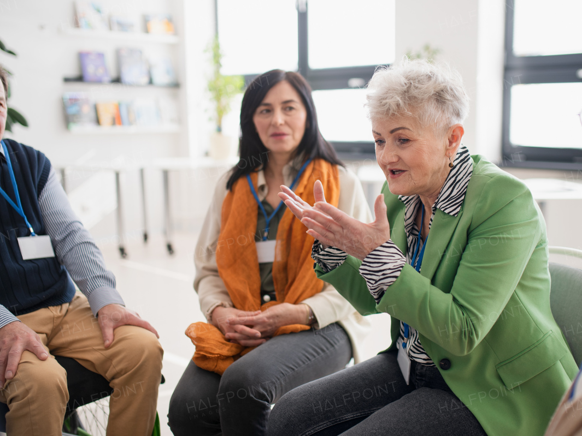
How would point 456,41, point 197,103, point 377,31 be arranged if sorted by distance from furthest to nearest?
1. point 197,103
2. point 377,31
3. point 456,41

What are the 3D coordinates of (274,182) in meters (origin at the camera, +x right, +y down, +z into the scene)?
(-0.06, -0.13, 1.89)

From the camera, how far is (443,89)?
1.17 metres

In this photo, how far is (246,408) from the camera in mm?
1342

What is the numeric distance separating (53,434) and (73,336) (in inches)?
12.5

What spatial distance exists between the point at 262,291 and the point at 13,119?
6.13ft

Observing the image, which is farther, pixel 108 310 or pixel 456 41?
pixel 456 41

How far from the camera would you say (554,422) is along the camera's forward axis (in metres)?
0.74

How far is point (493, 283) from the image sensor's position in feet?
3.38

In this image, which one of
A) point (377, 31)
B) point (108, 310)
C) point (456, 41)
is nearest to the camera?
point (108, 310)

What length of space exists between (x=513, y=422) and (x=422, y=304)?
309 mm

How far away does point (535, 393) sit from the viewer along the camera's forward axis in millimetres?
1051

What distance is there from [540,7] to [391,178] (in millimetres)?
3258

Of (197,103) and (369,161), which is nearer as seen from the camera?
(369,161)

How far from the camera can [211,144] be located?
5.27 m

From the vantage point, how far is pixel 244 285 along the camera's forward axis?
5.56ft

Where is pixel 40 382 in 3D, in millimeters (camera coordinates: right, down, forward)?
(-641, 421, 1310)

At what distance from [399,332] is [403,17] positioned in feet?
11.3

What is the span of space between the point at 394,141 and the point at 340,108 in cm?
412

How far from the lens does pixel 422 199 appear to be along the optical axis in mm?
1310

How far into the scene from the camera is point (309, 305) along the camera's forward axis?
1.58 meters

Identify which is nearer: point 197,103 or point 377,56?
point 377,56

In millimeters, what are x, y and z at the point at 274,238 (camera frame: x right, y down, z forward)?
(-60, 72, 1793)
